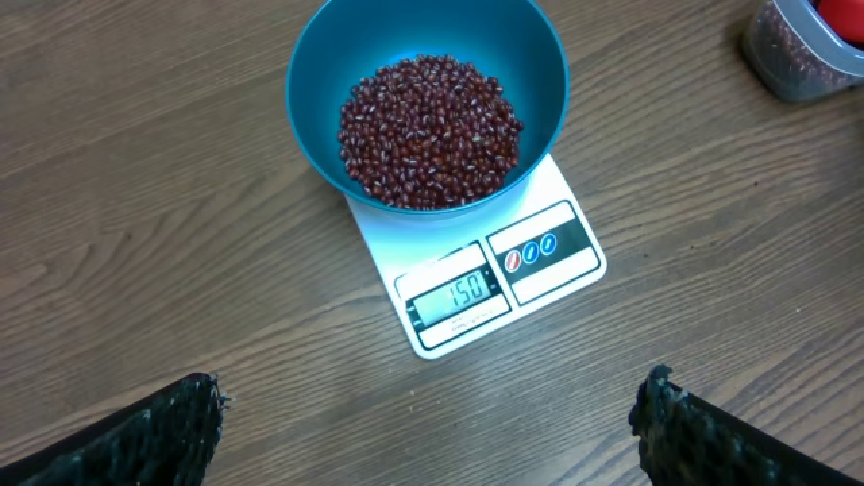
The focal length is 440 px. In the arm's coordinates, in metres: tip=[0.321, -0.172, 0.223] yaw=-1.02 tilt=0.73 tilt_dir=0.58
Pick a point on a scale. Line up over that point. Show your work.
Scale: pixel (478, 265)
Where the gripper would land: (439, 376)
Error right in the picture ≈ 0.027 m
Error up in the picture ≈ 0.077 m
Picture right, in the arm's axes = (cos(yaw), sin(yaw)) = (cos(-1.02), sin(-1.02)) = (0.523, -0.852)
Picture up, in the arm's axes = (-sin(yaw), cos(yaw)) = (0.852, 0.523)
Move = error right × picture right + error up × picture up = 0.027 × (0.523, -0.852) + 0.077 × (0.852, 0.523) = (0.080, 0.017) m
Goal = tip + move = (0.321, -0.172) + (0.080, 0.017) = (0.401, -0.155) m
Length of the move = √(0.080² + 0.017²) = 0.082 m
Already lined up (within 0.02 m)? 0.082 ≥ 0.02, so no
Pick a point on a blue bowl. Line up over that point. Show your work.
Blue bowl: pixel (361, 34)
Where the gripper would land: (439, 376)
Error right in the picture ≈ -0.055 m
Error up in the picture ≈ 0.228 m
Picture right, in the arm's axes = (cos(yaw), sin(yaw)) = (cos(-1.02), sin(-1.02)) = (0.523, -0.852)
Picture up, in the arm's axes = (-sin(yaw), cos(yaw)) = (0.852, 0.523)
Move = error right × picture right + error up × picture up = -0.055 × (0.523, -0.852) + 0.228 × (0.852, 0.523) = (0.165, 0.166) m
Goal = tip + move = (0.321, -0.172) + (0.165, 0.166) = (0.486, -0.006) m
Length of the move = √(0.165² + 0.166²) = 0.234 m
Already lined up (within 0.02 m)? 0.234 ≥ 0.02, so no
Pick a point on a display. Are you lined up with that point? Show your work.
Display: pixel (463, 292)
Where the gripper would land: (439, 376)
Error right in the picture ≈ 0.017 m
Error up in the picture ≈ 0.058 m
Picture right, in the arm's axes = (cos(yaw), sin(yaw)) = (cos(-1.02), sin(-1.02)) = (0.523, -0.852)
Picture up, in the arm's axes = (-sin(yaw), cos(yaw)) = (0.852, 0.523)
Move = error right × picture right + error up × picture up = 0.017 × (0.523, -0.852) + 0.058 × (0.852, 0.523) = (0.058, 0.016) m
Goal = tip + move = (0.321, -0.172) + (0.058, 0.016) = (0.379, -0.156) m
Length of the move = √(0.058² + 0.016²) = 0.060 m
Lined up (within 0.02 m)? 0.060 ≥ 0.02, so no
